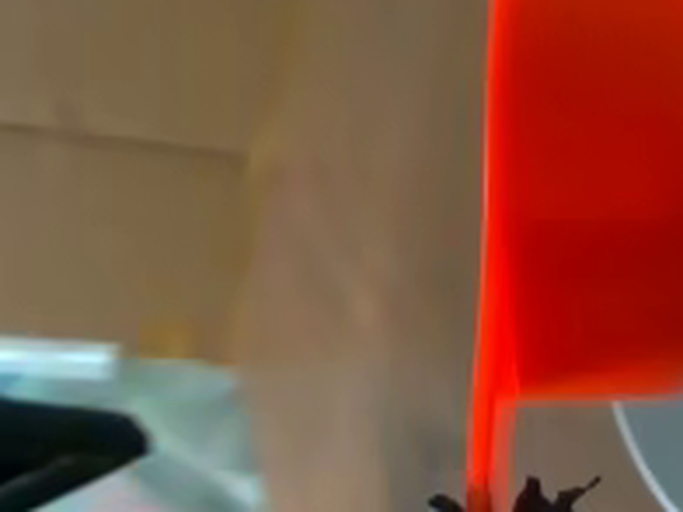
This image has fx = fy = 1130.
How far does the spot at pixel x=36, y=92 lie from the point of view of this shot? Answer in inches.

37.6 in

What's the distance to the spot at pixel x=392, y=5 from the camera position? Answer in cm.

68.7 cm

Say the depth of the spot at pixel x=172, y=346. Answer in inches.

42.8 in

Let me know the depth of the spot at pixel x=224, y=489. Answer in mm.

1165 mm

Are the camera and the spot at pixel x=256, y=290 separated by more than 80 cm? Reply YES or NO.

YES

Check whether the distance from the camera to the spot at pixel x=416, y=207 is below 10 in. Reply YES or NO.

NO

